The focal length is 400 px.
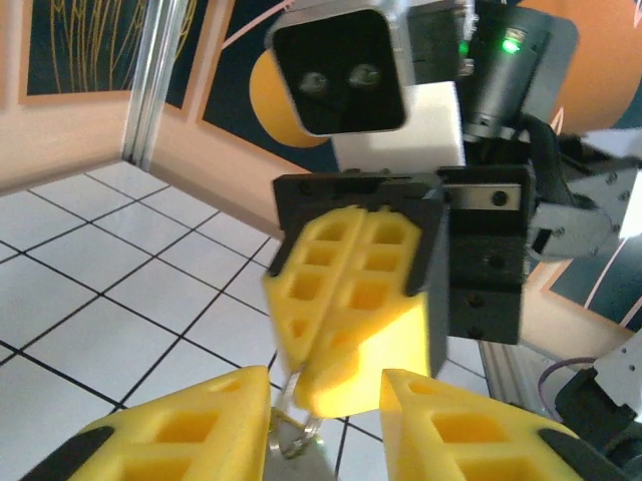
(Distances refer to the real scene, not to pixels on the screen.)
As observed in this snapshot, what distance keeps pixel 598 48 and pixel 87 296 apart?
74.0 centimetres

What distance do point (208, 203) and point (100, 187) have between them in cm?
19.2

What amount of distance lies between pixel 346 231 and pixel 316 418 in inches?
2.23

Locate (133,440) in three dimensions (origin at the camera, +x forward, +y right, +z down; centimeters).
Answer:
(6.1, -2.9, 3.1)

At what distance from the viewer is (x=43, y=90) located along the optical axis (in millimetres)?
522

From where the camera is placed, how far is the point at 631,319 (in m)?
0.698

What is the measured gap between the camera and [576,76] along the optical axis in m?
0.577

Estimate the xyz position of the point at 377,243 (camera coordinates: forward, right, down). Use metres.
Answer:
(0.129, 0.019, 0.000)

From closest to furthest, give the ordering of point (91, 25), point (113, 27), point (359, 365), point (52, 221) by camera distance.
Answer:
point (359, 365) → point (52, 221) → point (91, 25) → point (113, 27)

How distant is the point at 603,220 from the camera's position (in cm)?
21.5

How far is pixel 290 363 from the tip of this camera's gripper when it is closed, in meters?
0.012

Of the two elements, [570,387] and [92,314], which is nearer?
[92,314]

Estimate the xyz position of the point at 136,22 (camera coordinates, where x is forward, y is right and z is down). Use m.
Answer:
(0.626, -0.291, -0.352)

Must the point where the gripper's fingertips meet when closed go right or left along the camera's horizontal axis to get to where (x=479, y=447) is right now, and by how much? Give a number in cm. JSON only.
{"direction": "right", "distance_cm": 2.3}

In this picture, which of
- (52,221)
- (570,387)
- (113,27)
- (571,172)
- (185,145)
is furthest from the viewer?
(185,145)

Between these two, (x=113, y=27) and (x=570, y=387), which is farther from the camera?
(x=113, y=27)

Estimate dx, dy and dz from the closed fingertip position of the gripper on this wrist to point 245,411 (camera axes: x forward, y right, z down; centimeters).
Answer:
(-2.3, -1.5, -0.4)

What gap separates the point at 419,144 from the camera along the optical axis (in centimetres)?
15.5

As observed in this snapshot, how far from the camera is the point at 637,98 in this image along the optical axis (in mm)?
571

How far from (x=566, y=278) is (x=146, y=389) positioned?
0.685 meters

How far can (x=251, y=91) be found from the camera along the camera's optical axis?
689 mm

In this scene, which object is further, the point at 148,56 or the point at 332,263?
the point at 148,56

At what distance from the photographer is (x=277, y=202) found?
6.81 inches

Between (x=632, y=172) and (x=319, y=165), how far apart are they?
1.751ft

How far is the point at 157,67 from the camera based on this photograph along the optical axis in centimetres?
68.7

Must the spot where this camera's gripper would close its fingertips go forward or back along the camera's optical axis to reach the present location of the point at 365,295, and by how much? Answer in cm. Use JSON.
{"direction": "forward", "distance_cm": 1.9}

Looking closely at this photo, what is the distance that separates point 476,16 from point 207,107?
24.45 inches
